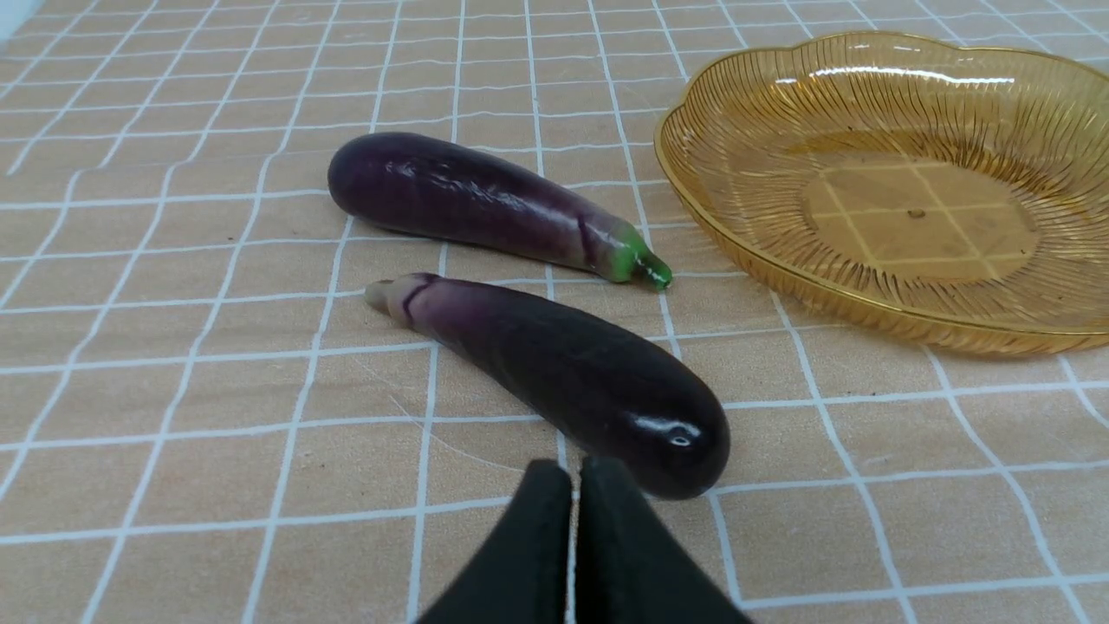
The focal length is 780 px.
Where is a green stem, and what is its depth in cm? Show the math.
Position in the image: (639, 262)
Edges: (617, 252), (665, 263)
Size in pixels = sqrt((665 - 617)^2 + (263 - 252)^2) = 49 px
Actual size: about 2.1 cm
Depth = focal length * actual size / size in pixels = 780 * 2.1 / 49 = 33.4 cm
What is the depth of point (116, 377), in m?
0.308
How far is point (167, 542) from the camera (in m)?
0.252
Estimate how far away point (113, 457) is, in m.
0.278
